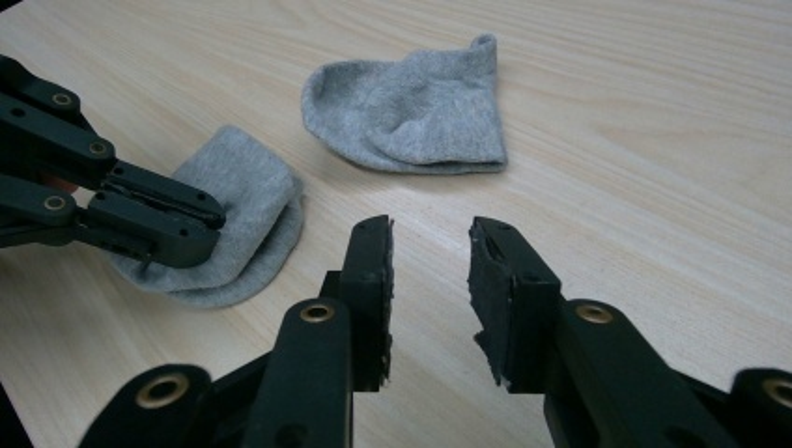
Q1. Along its longest axis, how long is the small grey knitted sock seen at <402, 114>?
[A] 0.089 m
[B] 0.059 m
A1. [A] 0.089 m

